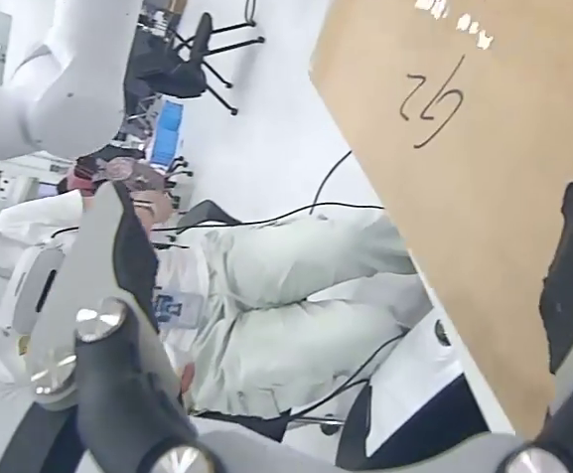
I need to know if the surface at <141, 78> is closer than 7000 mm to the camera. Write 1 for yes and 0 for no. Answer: 1
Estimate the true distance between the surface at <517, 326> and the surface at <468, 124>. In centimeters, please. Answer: ~7.6 cm
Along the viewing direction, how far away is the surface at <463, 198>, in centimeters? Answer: ~16.9 cm
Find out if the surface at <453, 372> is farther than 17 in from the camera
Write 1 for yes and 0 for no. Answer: 1
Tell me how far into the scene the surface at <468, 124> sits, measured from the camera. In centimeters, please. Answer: ~16.8 cm
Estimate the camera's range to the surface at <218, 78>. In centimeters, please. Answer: ~352.8 cm
